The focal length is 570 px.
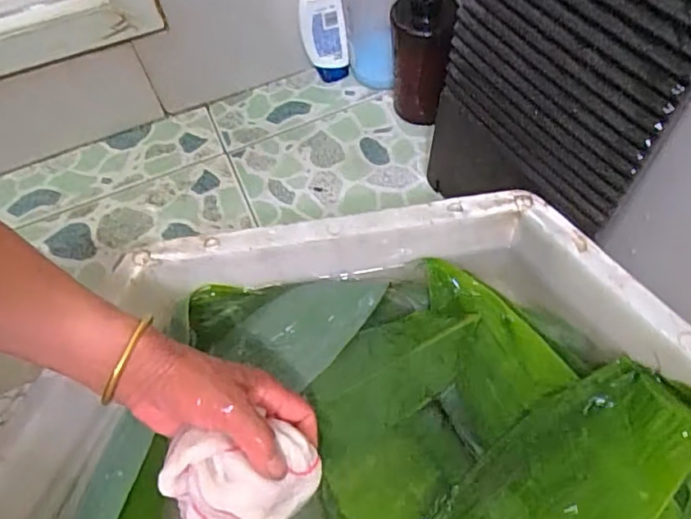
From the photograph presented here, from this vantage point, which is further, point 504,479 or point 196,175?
point 196,175

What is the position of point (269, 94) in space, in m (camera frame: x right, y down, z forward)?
(-0.096, -0.210, 0.724)

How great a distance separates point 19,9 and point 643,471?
0.69m

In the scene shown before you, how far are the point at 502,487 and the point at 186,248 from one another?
0.29 metres

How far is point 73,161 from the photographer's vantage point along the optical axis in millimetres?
687

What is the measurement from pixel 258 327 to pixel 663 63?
0.34m

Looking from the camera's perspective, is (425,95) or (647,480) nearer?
(647,480)

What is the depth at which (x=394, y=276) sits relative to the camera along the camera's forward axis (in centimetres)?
49.4

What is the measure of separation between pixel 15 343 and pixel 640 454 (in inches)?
15.82

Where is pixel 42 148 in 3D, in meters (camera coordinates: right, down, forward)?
(-0.346, -0.128, 0.671)

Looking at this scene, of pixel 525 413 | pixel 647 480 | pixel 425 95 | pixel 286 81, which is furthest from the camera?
pixel 286 81

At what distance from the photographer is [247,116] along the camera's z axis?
70.5cm

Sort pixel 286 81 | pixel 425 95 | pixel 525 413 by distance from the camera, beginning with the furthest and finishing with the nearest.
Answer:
pixel 286 81, pixel 425 95, pixel 525 413

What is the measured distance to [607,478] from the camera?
0.39 metres

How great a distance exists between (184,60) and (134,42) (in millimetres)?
59

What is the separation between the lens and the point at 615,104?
14.15 inches

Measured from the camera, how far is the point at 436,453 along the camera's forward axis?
0.42 meters

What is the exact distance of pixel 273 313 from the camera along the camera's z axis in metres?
0.48

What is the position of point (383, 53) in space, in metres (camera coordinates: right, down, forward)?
(0.045, -0.244, 0.664)

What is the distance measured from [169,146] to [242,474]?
0.44 meters

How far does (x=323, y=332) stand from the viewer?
464 millimetres

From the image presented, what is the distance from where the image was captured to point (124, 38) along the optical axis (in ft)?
2.02

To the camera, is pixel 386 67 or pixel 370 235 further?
pixel 386 67
